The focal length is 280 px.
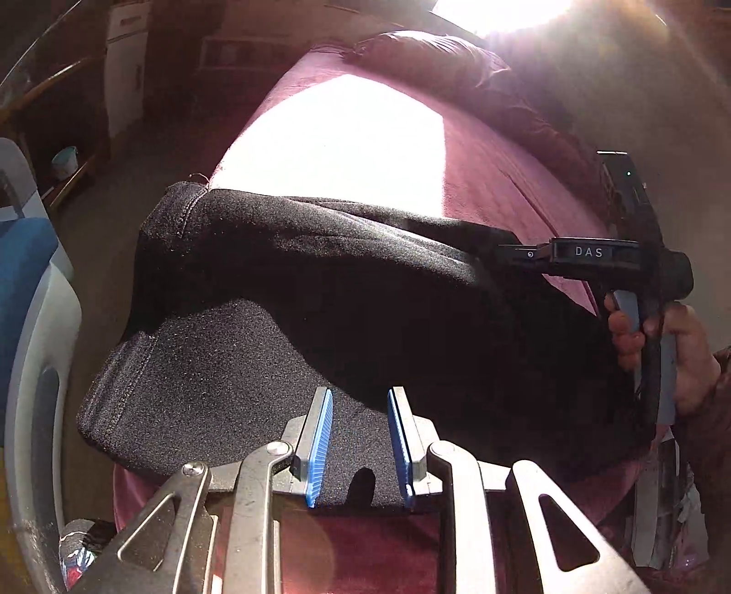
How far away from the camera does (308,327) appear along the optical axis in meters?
0.179

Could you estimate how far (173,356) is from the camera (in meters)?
0.139

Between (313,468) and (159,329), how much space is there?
5.31 inches

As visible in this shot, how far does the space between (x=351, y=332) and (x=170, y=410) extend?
125mm

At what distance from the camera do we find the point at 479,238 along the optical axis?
9.79 inches

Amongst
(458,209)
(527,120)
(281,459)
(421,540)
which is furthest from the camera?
(527,120)

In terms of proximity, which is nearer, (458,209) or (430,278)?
(430,278)

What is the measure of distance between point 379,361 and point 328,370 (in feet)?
0.117

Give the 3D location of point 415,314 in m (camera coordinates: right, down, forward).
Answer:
(0.041, -0.003, 0.197)

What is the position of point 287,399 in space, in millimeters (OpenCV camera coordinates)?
(-41, 47, 154)

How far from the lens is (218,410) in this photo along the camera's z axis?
0.136m

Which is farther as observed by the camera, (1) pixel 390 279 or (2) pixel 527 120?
(2) pixel 527 120

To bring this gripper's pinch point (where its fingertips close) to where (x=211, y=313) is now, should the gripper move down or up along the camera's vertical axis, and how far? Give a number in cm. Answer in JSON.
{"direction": "up", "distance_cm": 3.8}

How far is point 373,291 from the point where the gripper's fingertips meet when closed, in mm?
79

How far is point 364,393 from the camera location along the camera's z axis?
6.85 inches

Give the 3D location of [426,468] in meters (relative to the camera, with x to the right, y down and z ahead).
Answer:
(0.021, 0.046, 0.076)

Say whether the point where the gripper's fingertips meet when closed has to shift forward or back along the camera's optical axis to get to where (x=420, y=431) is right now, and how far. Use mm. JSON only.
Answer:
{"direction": "back", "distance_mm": 39}

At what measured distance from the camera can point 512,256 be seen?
0.721 feet

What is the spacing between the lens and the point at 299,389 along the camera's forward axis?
0.161 meters

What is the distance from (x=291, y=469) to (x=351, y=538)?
0.106 m

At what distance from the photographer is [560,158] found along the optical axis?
0.939 m

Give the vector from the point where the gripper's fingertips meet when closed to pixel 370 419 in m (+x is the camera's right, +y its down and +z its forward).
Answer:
(0.007, 0.028, 0.036)

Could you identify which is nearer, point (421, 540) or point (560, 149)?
point (421, 540)

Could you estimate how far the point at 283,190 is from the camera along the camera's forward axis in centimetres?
24.8

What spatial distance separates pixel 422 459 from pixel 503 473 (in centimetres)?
2.7

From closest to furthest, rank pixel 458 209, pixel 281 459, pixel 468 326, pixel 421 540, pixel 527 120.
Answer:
pixel 281 459
pixel 421 540
pixel 468 326
pixel 458 209
pixel 527 120

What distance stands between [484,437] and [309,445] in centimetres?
16.2
